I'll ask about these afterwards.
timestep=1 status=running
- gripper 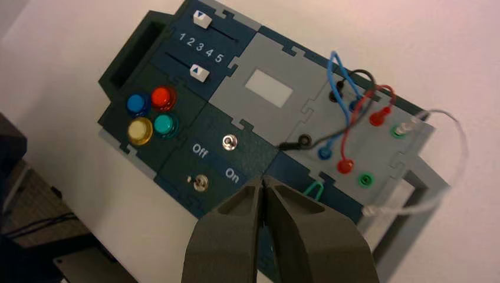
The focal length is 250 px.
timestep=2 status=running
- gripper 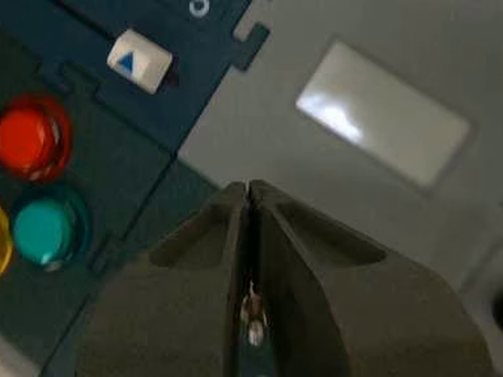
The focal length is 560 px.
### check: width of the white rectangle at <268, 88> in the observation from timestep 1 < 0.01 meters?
No

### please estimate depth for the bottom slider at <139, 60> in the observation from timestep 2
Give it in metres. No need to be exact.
0.18 meters

